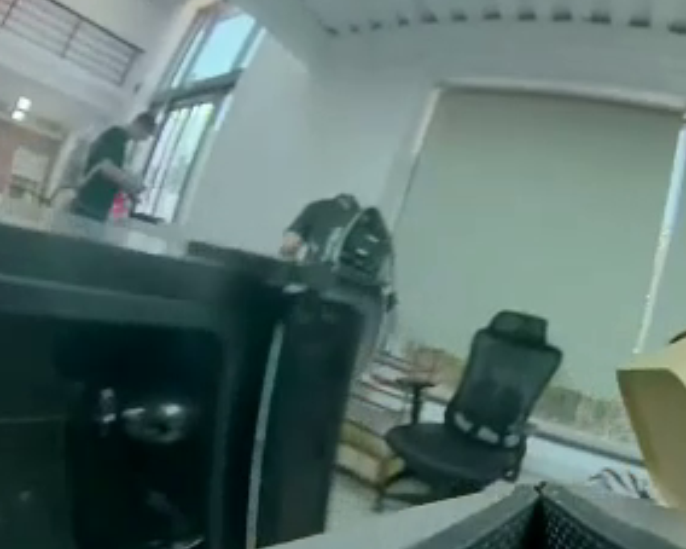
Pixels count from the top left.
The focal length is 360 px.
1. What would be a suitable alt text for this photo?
A tilted view of a bright room with an empty black swivel chair, a large dark cabinet-like object and two people in the background.
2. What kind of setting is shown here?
An indoor office or workshop space
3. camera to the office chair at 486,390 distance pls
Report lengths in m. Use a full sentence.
The distance between the camera and the office chair at 486,390 comes out to 1.59 meters.
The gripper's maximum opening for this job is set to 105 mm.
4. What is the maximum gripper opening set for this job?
105 mm
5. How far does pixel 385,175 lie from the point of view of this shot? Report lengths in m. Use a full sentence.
From the lens, pixel 385,175 is about 2.39 meters away.
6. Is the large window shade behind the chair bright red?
No, the shade is a pale grey-green colour.
